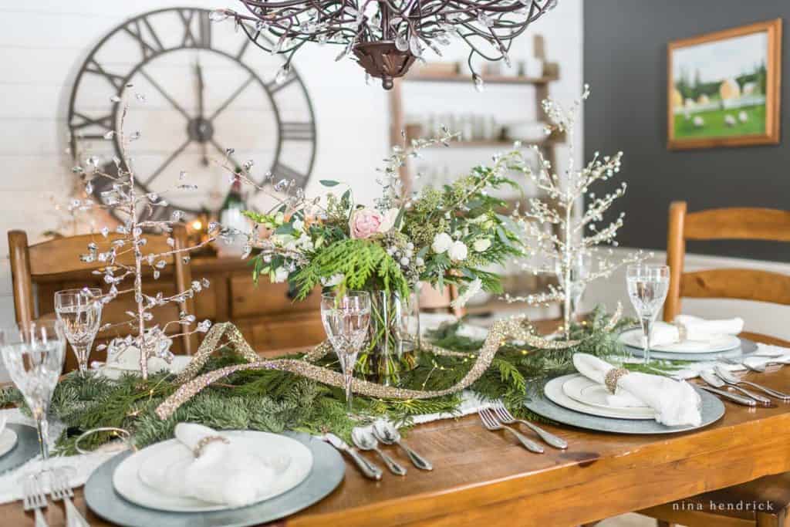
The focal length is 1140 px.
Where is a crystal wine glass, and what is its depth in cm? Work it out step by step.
Pixel: (346, 329)
Opposite edges: (346, 292), (349, 410)
Span in pixels = √((349 - 346)² + (410 - 292)²) = 118 px
True span ≈ 19.0 cm
Distance = focal length · true span / span in pixels = 1140 · 19.0 / 118 = 183.6 cm
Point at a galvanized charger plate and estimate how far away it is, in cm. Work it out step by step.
Pixel: (622, 424)
Opposite edges: (524, 403), (720, 418)
Span in pixels = √((720 - 524)² + (418 - 403)²) = 197 px
True span ≈ 31.0 cm
Distance = focal length · true span / span in pixels = 1140 · 31.0 / 197 = 179.4 cm
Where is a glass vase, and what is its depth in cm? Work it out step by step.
Pixel: (391, 338)
Opposite edges: (383, 384), (398, 294)
Span in pixels = √((398 - 383)² + (384 - 294)²) = 91 px
True span ≈ 16.0 cm
Distance = focal length · true span / span in pixels = 1140 · 16.0 / 91 = 200.4 cm
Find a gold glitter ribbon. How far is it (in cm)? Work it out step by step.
Pixel: (333, 376)
Opposite edges: (178, 376), (615, 323)
Span in pixels = √((615 - 178)² + (376 - 323)²) = 440 px
True span ≈ 77.1 cm
Distance = focal length · true span / span in pixels = 1140 · 77.1 / 440 = 199.8 cm
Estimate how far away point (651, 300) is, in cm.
208.2
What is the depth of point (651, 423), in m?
1.77
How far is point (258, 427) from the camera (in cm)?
175.6
